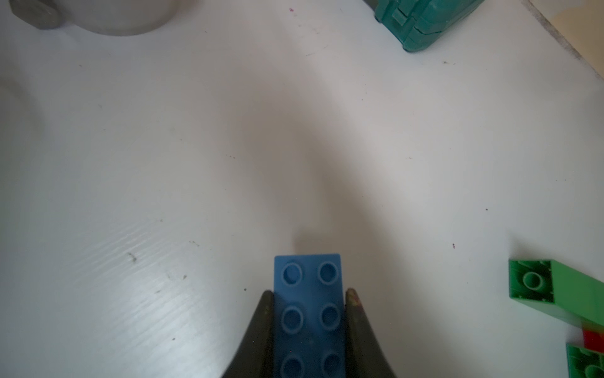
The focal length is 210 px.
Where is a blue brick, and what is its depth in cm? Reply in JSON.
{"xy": [309, 294], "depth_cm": 8.4}
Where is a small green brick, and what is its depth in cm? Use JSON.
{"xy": [552, 288], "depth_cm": 16.7}
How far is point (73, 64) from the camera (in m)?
0.157
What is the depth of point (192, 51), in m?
0.185
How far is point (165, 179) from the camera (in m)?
0.147
